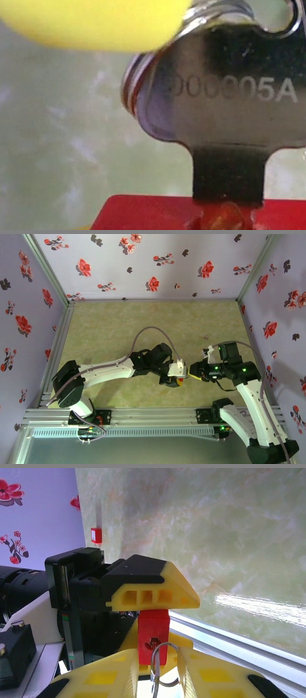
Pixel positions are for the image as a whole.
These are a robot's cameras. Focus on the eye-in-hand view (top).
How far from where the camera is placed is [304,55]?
0.191ft

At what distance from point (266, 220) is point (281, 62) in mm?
24

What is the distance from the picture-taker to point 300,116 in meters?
0.06

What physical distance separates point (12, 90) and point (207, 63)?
25.7cm

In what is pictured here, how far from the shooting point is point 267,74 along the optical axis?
2.32 inches

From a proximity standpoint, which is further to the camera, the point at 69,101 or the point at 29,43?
the point at 29,43

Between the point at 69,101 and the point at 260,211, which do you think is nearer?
the point at 260,211

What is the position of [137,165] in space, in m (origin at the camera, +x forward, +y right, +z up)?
(0.261, -0.009, -0.031)

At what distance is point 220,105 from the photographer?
6.1 cm

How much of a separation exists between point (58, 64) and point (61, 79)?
1.3 centimetres

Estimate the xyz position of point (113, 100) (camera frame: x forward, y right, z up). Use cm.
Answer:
(28.1, -2.6, 1.0)

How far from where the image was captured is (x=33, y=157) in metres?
0.27

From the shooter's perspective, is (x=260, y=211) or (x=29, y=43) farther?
(x=29, y=43)

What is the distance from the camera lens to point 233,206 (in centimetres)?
6.3

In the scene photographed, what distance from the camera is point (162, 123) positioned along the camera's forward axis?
64mm

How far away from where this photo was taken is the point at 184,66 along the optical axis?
0.06 meters

